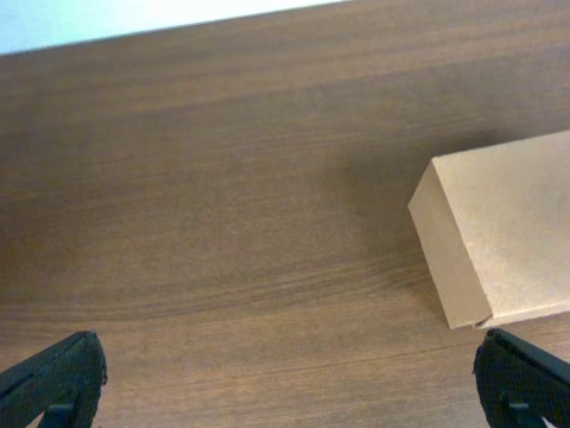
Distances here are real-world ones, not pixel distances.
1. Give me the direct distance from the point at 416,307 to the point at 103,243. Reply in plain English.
They're about 33.9 centimeters apart.
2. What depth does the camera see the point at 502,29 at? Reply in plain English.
Estimated at 50.7 centimeters.
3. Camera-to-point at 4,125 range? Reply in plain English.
Its depth is about 51.7 centimeters.
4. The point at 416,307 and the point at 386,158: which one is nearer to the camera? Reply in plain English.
The point at 416,307, by the look of it.
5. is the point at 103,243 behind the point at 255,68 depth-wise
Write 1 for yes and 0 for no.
0
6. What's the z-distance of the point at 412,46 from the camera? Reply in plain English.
About 50.8 centimeters.
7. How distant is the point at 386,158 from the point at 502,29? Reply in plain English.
roughly 26.4 centimeters
